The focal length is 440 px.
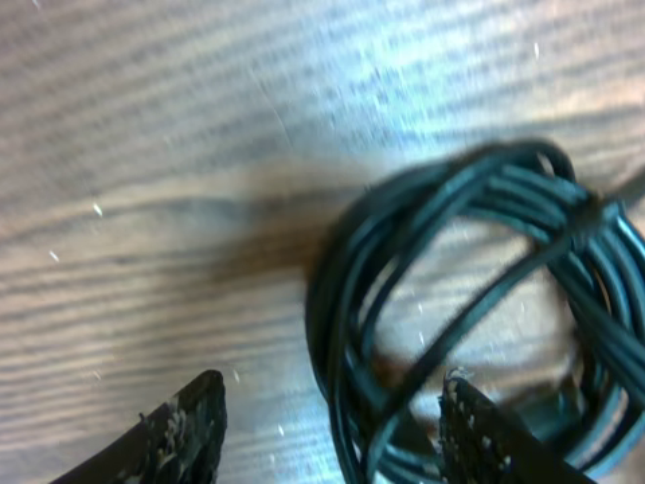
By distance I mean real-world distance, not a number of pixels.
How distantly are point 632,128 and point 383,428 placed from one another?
0.115m

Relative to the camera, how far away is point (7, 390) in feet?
0.454

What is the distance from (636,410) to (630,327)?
0.028m

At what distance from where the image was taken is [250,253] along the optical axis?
0.132m

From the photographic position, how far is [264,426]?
0.459 ft

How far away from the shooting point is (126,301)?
0.134m

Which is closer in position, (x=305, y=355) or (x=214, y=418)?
(x=214, y=418)

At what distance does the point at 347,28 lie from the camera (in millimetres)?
123

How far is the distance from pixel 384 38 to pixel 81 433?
153 mm

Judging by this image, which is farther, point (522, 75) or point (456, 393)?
point (522, 75)

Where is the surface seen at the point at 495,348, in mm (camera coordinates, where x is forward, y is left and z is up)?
(136, -55, -34)

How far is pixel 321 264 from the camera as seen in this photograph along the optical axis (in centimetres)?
12.9

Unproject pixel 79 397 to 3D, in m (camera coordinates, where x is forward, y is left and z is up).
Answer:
(0.139, 0.076, -0.049)

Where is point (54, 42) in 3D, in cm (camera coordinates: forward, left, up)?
(12.4, 7.5, 5.6)

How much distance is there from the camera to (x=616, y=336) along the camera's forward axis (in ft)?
0.369

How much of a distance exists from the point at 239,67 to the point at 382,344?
92 mm

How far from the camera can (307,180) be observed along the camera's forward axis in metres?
0.129

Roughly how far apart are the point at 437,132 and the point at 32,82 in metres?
0.116

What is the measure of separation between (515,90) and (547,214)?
0.039 meters

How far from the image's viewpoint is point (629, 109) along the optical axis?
126 mm

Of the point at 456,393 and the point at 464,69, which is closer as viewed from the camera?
the point at 456,393
